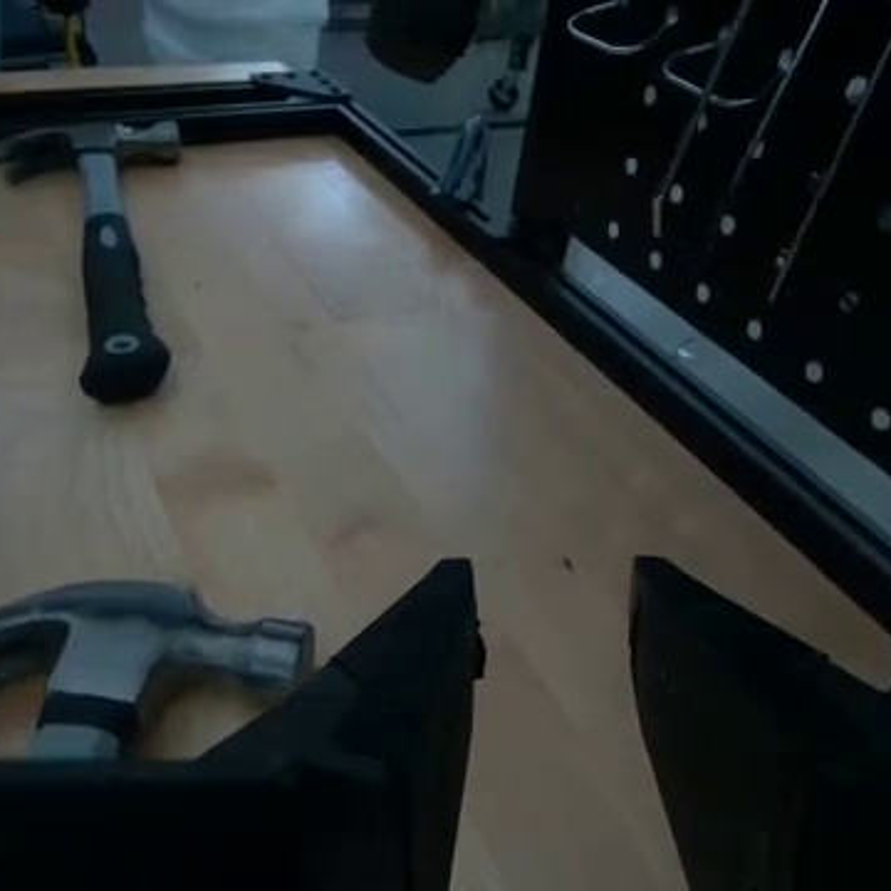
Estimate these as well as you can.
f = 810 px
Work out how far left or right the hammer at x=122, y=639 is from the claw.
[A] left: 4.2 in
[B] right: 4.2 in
A
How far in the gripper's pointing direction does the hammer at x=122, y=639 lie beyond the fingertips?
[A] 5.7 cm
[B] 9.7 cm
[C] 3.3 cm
B
